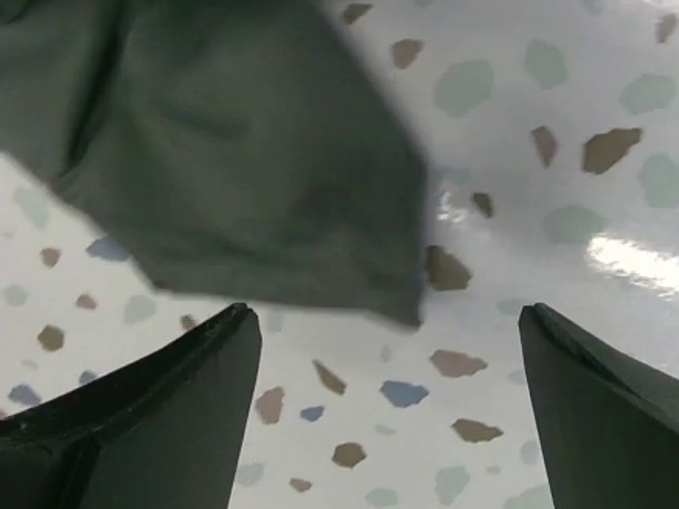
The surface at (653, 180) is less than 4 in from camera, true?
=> no
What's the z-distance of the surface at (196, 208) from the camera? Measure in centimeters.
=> 23.6 cm
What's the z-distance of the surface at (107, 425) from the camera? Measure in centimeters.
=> 7.8 cm
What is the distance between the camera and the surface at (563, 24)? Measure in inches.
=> 7.0 in
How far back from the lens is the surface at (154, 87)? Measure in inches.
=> 8.8 in
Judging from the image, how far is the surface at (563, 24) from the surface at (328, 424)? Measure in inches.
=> 7.0 in
